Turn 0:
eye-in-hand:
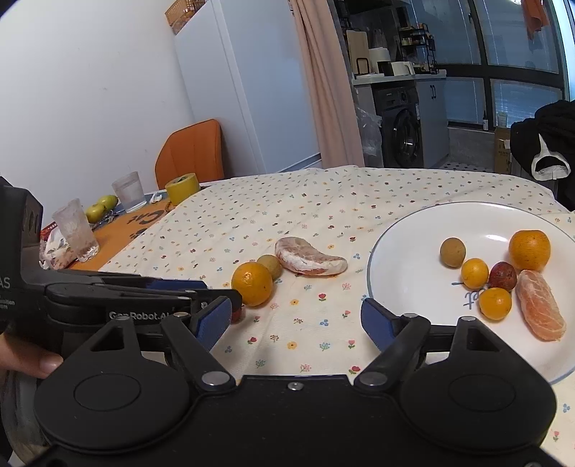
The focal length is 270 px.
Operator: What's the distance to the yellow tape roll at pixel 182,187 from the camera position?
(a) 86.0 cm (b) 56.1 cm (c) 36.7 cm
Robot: b
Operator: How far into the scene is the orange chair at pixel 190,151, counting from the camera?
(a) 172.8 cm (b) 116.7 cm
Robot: b
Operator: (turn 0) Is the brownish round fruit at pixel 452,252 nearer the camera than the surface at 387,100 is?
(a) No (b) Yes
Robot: b
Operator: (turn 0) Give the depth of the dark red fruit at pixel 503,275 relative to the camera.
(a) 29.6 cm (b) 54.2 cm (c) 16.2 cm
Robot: c
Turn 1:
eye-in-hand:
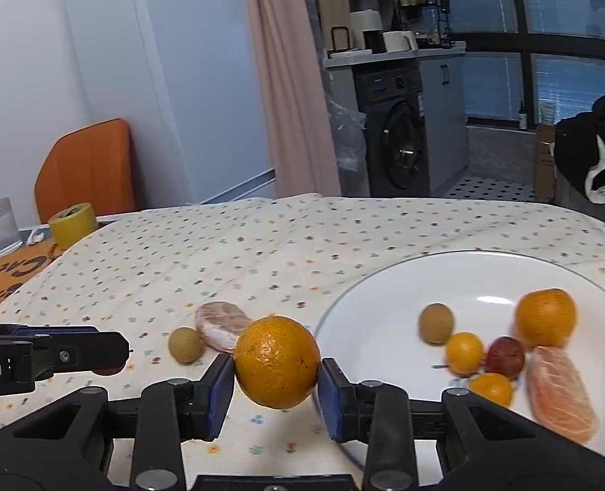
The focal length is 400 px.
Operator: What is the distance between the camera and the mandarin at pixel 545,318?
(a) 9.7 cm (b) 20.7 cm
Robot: b
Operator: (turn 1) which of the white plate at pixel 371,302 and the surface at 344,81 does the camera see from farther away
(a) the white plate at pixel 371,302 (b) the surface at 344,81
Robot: b
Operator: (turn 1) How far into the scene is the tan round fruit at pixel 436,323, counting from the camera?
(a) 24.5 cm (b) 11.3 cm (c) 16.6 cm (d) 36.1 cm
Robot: a
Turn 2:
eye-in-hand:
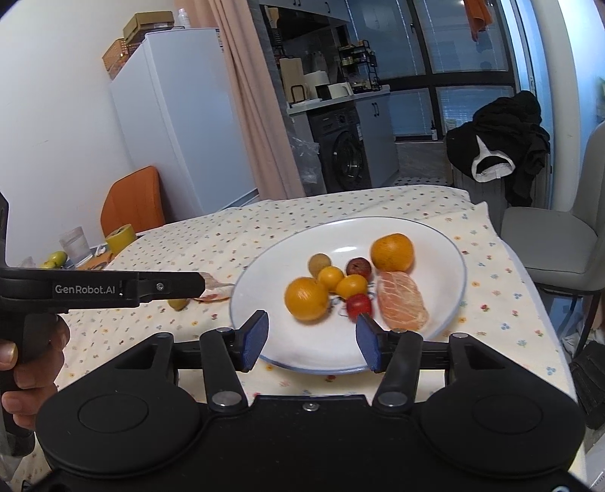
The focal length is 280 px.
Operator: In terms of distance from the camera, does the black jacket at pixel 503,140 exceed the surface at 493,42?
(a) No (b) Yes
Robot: a
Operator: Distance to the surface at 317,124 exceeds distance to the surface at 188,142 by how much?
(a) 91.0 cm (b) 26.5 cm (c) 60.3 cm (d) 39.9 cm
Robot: c
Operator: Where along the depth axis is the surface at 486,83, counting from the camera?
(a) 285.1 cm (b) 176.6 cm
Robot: b
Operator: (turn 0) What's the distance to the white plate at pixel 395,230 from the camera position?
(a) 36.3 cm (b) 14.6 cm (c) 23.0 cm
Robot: c
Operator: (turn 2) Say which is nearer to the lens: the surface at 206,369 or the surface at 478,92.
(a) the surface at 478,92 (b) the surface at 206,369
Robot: b
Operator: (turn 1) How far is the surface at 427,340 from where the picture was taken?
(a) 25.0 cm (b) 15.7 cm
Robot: a
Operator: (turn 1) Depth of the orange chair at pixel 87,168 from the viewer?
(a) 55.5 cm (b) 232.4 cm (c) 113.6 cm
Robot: c
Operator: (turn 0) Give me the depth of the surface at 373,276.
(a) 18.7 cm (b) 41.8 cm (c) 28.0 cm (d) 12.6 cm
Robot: a
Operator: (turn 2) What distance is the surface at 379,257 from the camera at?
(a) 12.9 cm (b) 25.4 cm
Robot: b
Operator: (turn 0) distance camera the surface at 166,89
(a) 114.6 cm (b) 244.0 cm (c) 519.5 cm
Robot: a
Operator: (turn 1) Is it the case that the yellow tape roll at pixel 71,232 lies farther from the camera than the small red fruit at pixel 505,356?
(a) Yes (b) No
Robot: a
